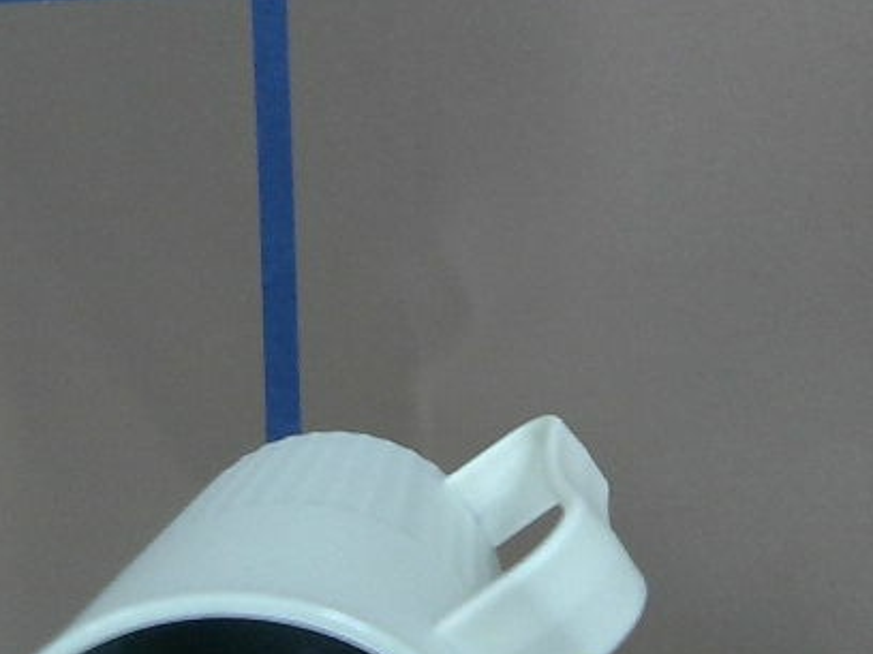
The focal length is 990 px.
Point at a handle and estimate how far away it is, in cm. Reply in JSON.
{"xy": [553, 616], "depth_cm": 14.1}
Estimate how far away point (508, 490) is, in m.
0.20
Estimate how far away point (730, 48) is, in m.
0.27
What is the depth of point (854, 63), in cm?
26.7
